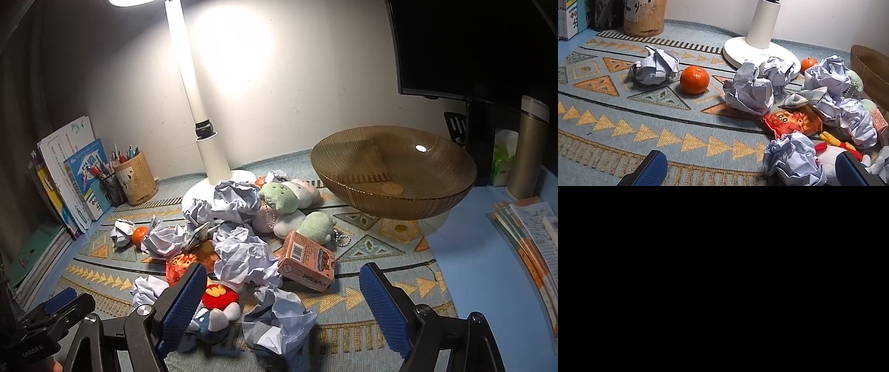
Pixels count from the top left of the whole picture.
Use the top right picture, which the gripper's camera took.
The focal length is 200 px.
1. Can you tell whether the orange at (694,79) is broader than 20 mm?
yes
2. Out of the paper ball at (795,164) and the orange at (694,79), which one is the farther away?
the orange
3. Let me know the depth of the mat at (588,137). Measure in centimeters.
about 16.1 cm
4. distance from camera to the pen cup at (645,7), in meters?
about 0.331 m
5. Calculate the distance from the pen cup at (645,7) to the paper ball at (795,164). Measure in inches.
about 14.7 in
